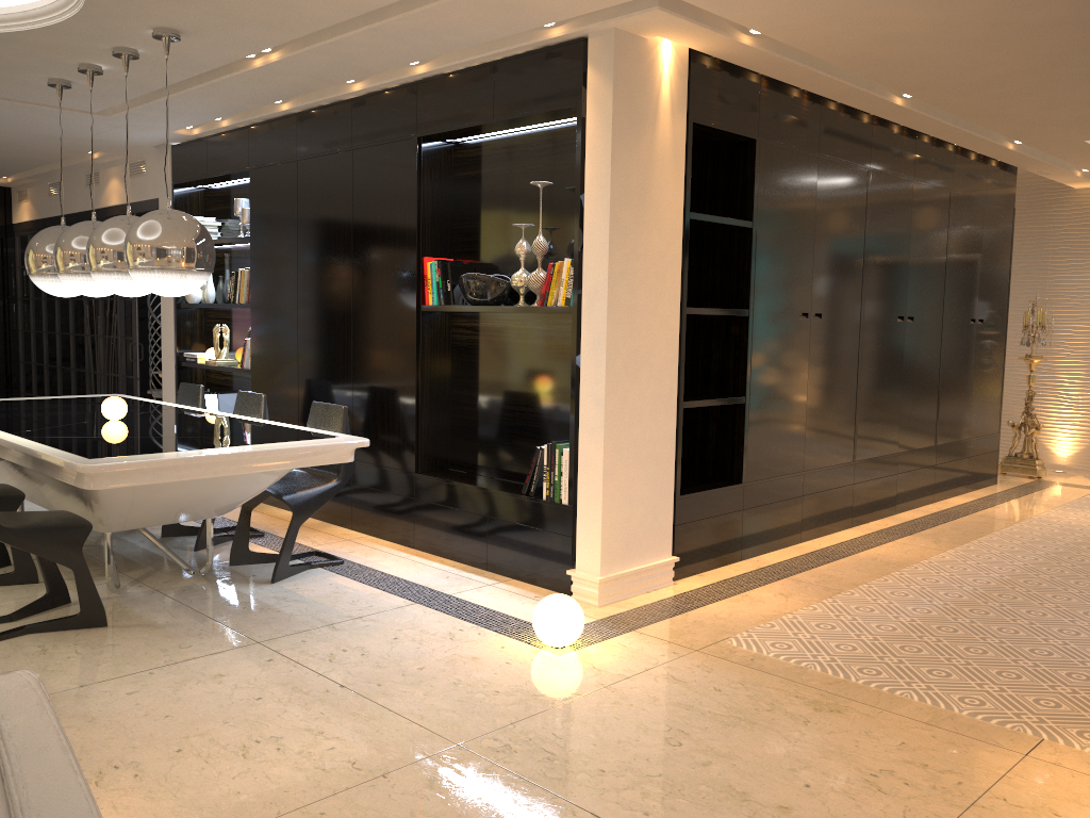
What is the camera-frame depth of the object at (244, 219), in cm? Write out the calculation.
Edges: (241, 197), (241, 236)
Actual size parallel to the image plane ~ 29.2 cm
Size in pixels = 236 - 197 = 39 px
Focal length ~ 940 px
Depth = focal length * actual size / size in pixels = 940 * 29.2 / 39 = 703.8 cm
